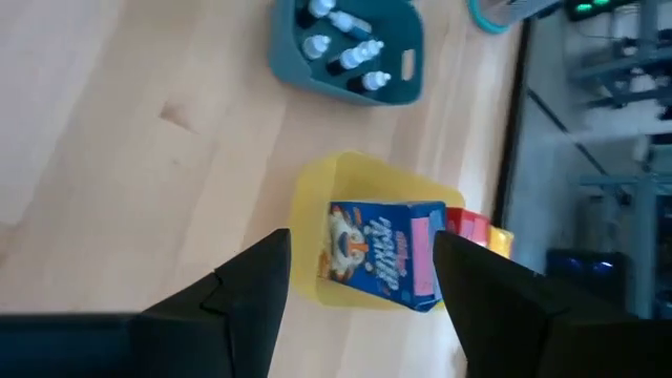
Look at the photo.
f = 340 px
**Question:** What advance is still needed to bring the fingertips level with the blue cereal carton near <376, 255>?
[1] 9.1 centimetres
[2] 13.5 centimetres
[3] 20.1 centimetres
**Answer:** 2

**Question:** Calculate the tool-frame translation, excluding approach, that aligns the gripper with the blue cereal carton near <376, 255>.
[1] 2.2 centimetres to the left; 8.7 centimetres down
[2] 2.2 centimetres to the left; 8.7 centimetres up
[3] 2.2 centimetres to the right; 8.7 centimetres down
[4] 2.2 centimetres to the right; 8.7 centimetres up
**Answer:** 3

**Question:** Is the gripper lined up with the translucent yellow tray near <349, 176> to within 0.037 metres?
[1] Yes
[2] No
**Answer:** 2

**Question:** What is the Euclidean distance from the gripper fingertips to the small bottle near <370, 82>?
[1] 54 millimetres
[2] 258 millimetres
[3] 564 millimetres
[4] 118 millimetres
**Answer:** 2

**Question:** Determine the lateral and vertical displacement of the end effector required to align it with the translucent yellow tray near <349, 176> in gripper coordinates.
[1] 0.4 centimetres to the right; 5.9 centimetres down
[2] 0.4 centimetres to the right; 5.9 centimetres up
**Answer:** 1

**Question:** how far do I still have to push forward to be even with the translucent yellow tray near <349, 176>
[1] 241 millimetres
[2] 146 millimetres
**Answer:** 1

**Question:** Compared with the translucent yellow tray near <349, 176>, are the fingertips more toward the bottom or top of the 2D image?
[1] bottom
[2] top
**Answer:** 1

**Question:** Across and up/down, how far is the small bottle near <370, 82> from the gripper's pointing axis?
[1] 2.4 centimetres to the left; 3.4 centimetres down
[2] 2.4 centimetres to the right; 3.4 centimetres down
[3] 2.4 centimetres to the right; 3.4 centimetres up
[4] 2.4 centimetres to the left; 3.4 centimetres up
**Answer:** 3

